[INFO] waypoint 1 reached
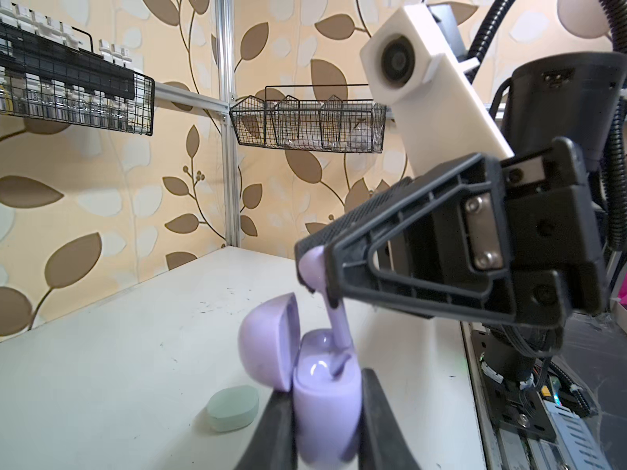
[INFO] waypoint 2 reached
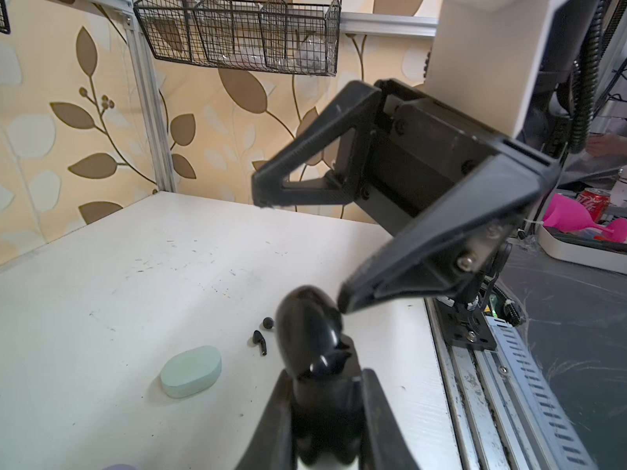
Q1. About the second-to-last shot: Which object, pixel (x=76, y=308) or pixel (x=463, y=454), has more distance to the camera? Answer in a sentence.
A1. Pixel (x=76, y=308) is farther.

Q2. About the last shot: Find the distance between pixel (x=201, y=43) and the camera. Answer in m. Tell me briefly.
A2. Close to 0.592 meters.

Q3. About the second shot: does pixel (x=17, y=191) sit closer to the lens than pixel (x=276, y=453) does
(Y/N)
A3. N

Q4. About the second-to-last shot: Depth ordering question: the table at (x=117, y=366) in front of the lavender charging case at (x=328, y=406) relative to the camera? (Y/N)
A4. N

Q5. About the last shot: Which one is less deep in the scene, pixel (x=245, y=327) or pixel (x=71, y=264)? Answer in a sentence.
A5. It's pixel (x=245, y=327).

